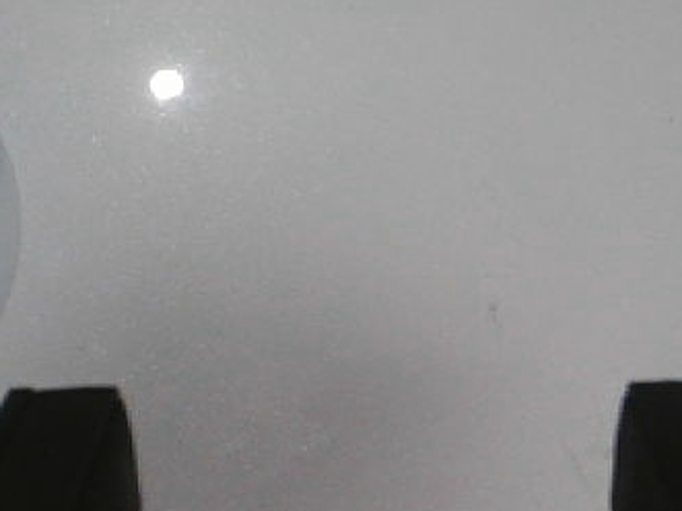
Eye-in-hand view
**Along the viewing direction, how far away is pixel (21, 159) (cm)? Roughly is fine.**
About 39 cm

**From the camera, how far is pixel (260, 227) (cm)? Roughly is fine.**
About 38 cm

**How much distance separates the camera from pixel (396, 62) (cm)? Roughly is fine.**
About 40 cm

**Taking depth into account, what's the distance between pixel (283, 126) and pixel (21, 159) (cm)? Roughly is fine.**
About 10 cm

